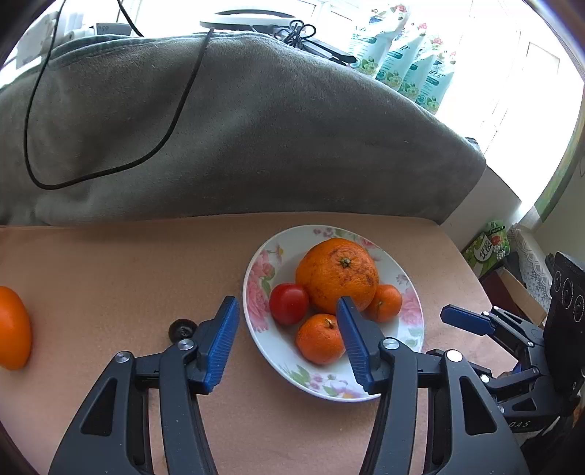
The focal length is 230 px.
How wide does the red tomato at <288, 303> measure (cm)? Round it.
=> 3 cm.
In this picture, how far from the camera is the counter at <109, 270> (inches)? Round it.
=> 6 in.
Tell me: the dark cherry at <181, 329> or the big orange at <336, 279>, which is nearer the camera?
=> The dark cherry.
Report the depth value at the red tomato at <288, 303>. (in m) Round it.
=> 0.16 m.
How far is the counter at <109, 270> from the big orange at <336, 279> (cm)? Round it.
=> 21 cm.
